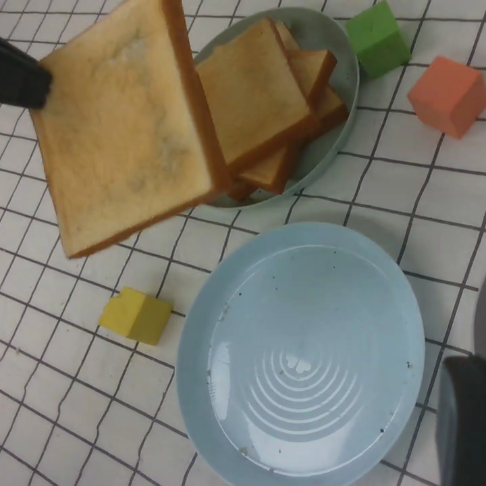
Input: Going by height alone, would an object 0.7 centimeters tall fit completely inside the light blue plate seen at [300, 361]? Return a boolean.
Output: true
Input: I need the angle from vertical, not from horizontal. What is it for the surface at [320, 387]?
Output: 89 deg
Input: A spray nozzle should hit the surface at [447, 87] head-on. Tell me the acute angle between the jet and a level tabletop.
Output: 90 deg
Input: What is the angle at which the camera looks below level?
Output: 51 deg
